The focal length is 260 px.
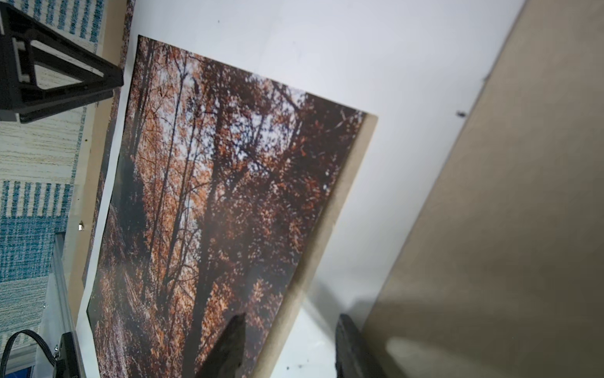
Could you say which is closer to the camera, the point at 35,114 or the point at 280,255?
the point at 280,255

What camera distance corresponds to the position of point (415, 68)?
0.084 metres

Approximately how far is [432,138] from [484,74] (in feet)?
0.065

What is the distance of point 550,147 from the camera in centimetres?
6.6

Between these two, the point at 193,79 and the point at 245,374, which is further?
the point at 193,79

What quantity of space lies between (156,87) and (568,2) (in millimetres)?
237

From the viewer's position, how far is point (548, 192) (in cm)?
6.7

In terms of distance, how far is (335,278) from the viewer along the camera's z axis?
0.104m

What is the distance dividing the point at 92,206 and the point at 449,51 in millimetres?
411

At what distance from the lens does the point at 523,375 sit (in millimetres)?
70

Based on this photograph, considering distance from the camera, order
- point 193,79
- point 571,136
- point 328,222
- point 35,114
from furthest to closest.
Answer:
point 35,114 > point 193,79 > point 328,222 > point 571,136

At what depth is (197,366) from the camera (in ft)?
0.523

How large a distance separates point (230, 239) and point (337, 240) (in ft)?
0.217

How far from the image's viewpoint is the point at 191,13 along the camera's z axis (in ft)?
0.569

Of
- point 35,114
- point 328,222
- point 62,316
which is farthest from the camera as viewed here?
point 62,316

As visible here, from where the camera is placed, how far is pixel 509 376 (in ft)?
0.234

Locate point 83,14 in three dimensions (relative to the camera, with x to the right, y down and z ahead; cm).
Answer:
(-35.1, -26.1, 39.8)

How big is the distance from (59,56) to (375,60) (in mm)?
279

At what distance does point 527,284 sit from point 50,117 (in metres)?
0.623

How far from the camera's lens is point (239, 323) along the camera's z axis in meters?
0.088

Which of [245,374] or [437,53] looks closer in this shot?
[437,53]

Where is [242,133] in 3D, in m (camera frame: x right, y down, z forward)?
(-0.032, -0.028, 0.136)

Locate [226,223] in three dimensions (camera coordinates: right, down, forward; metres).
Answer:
(-0.042, 0.018, 0.145)
